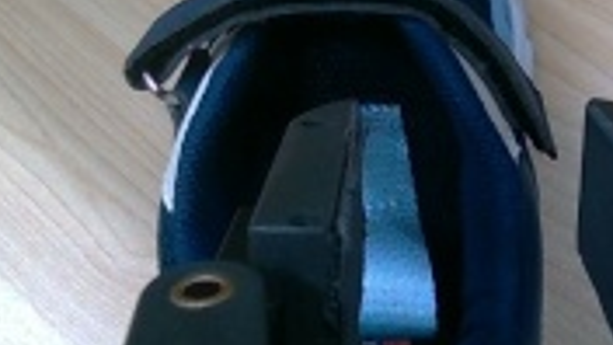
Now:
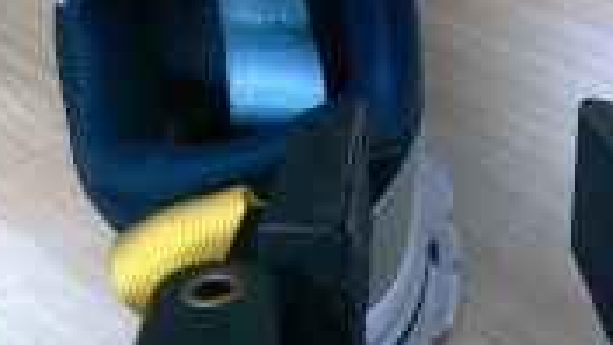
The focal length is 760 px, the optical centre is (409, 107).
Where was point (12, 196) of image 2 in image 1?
[88, 324]
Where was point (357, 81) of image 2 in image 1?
[475, 318]
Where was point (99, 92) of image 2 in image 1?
hidden
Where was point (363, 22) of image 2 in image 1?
[486, 250]
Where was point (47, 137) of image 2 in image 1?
[127, 263]
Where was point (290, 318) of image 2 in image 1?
on the gripper
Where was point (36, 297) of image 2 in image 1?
out of view
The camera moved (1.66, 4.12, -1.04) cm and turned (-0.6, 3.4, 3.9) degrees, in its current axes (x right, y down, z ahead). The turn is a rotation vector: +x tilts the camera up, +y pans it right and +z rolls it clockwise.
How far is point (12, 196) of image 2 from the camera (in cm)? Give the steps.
Match in image 1: (88, 324)
Lens distortion: small
Corrected for the turn = (88, 324) rotated by (0.6, -3.4, -3.9) degrees = (50, 344)
Parallax in y = 344 - 196 = 148 px
Pixels from centre = 344 - 107 = 237 px
Depth = (focal length · move down - pixels from centre · move ahead) / parallax = (760 · 4.12 - 237 · (-1.04)) / 148 = (3131.2 - (-246.48)) / 148 = 3377.68 / 148 = 22.8 cm
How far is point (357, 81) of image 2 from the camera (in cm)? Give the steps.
Match in image 1: (475, 318)
Lens distortion: small
Corrected for the turn = (475, 318) rotated by (0.6, -3.4, -3.9) degrees = (443, 305)
Parallax in y = 305 - 81 = 224 px
Pixels from centre = 305 - 107 = 198 px
Depth = (focal length · move down - pixels from centre · move ahead) / parallax = (760 · 4.12 - 198 · (-1.04)) / 224 = (3131.2 - (-205.92)) / 224 = 3337.12 / 224 = 14.9 cm
